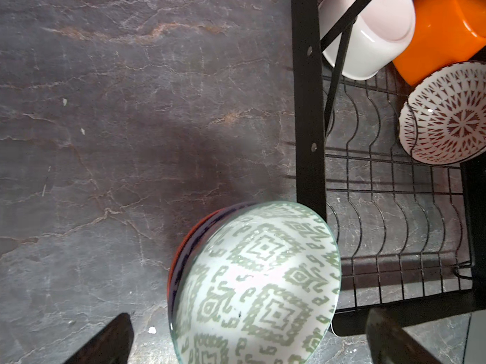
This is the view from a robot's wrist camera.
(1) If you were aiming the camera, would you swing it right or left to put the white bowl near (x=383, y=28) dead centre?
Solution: right
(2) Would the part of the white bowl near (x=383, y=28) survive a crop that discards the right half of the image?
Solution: no
